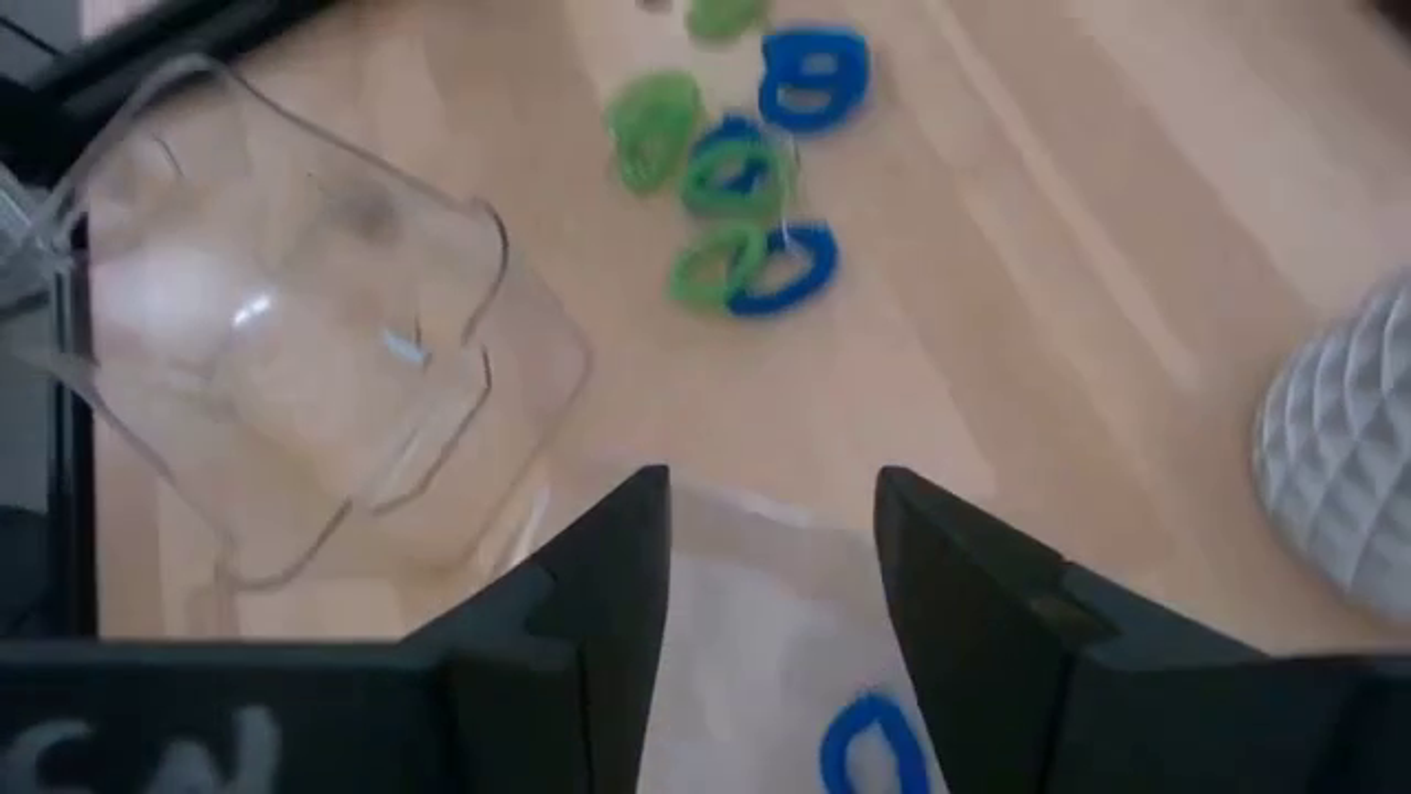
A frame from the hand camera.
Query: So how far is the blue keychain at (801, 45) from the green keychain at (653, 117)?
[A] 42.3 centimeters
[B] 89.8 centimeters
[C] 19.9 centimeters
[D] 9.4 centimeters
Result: [D]
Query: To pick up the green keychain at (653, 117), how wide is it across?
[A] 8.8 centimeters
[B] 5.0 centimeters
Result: [B]
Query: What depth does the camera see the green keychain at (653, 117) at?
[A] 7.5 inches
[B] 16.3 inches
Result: [B]
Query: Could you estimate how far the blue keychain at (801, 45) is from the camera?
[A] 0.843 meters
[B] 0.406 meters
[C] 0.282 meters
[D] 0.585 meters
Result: [B]
